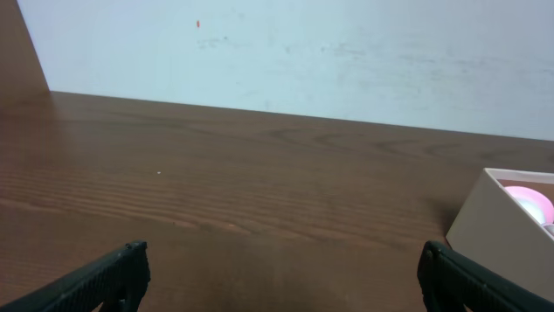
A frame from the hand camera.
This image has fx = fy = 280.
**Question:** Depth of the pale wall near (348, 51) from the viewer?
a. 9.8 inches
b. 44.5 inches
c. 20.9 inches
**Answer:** c.

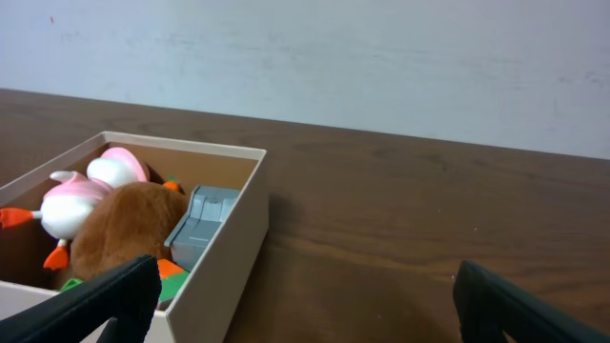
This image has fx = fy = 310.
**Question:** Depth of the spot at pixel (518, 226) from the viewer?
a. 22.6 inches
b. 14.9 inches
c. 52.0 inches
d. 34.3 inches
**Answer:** b.

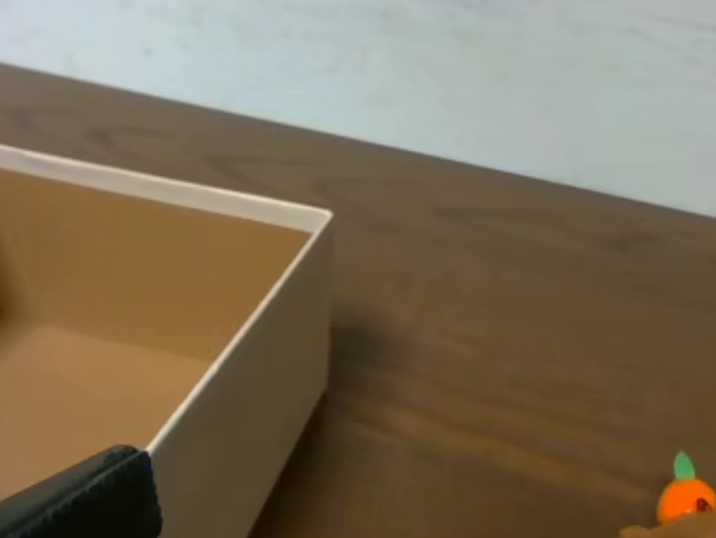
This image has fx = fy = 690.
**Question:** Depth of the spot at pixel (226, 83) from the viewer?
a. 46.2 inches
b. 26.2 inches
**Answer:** b.

